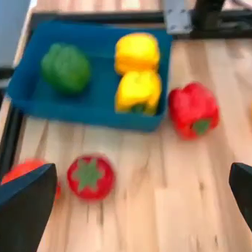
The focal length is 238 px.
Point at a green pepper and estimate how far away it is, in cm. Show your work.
Location: (66, 67)
Edges: (46, 53), (87, 84)
Apparent span = sqrt((87 - 46)**2 + (84 - 53)**2) = 51 px
Real span ~ 8.3 cm
Distance from the camera = focal length * real span / apparent span = 238 * 8.3 / 51 = 38.7 cm
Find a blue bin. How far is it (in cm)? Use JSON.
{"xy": [32, 91], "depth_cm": 43.9}
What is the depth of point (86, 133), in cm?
41.2
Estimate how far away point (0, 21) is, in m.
1.815
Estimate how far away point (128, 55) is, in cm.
40.9
